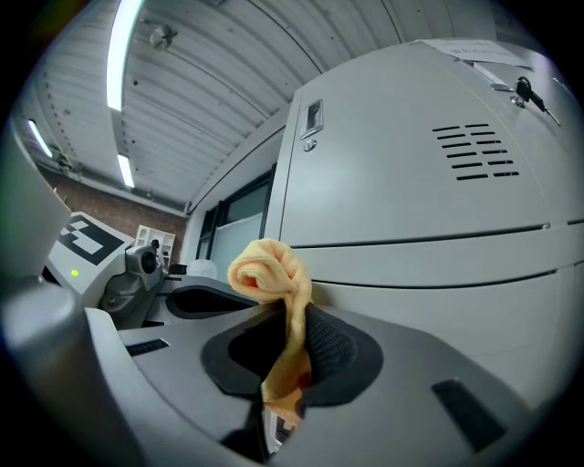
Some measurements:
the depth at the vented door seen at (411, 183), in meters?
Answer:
The vented door seen at (411, 183) sits about 0.087m away.
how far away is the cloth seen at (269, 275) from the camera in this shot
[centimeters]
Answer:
7.8cm.
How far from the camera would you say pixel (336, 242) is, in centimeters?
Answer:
Approximately 11.8cm.
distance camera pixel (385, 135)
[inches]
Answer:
Roughly 4.2in.
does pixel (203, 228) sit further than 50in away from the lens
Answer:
Yes.
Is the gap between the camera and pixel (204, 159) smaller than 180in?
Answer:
Yes.
